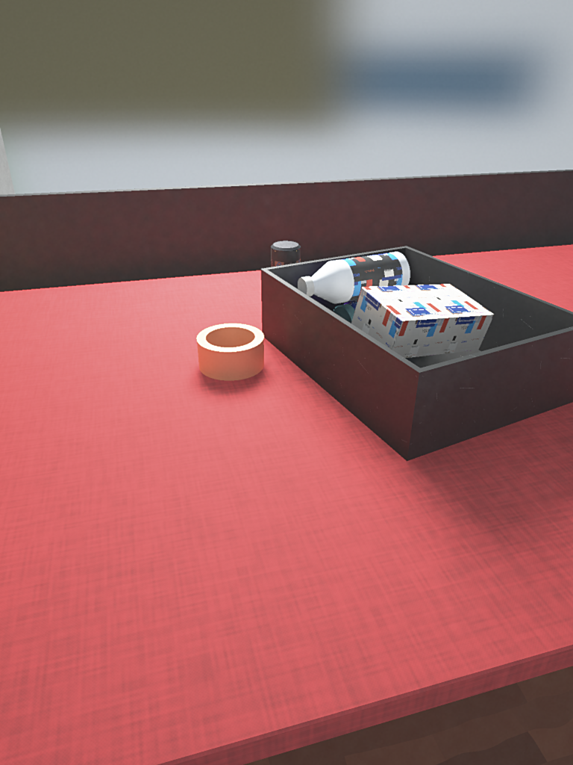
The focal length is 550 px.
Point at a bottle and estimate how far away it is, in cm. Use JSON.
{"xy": [356, 276], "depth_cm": 85.6}
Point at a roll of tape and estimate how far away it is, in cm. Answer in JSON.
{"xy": [231, 358], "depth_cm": 80.9}
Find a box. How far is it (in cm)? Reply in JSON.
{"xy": [421, 319], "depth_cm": 71.2}
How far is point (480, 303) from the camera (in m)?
0.889
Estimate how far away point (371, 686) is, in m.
0.419
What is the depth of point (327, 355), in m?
0.773
